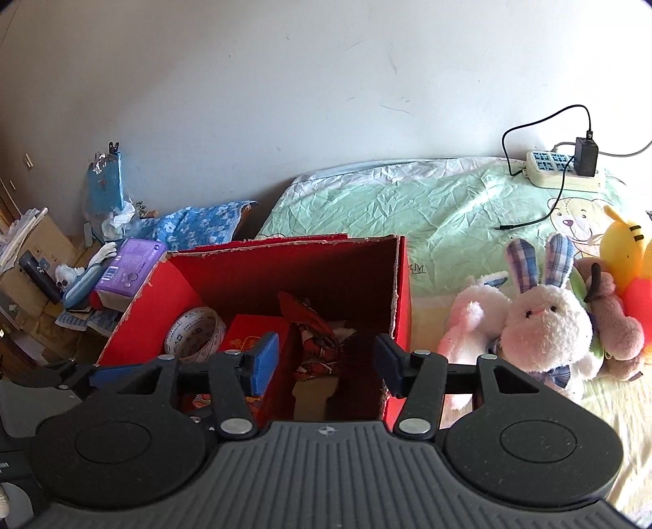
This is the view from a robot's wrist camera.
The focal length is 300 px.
<question>Is the spot at pixel (402, 380) nearer the camera than the white plush rabbit at (542, 322), or is it the reverse? Return JSON.</question>
<answer>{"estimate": "spot at pixel (402, 380)"}</answer>
<question>The spot at pixel (571, 123) to the cloth at (322, 338), how far (inches)? Return JSON.</question>
<answer>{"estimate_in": 24.8}</answer>
<question>Can you measure the white plush rabbit at (542, 322) to the spot at pixel (402, 380) (inches)? Return JSON.</question>
<answer>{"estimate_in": 6.5}</answer>
<question>how far apart the spot at pixel (472, 275) and the spot at pixel (67, 249)
In inches, please. Return JSON.</question>
<answer>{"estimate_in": 51.7}</answer>
<question>Calculate the distance from the spot at pixel (354, 322) to the spot at pixel (317, 296). In inches, please. Return JSON.</question>
<answer>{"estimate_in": 2.1}</answer>
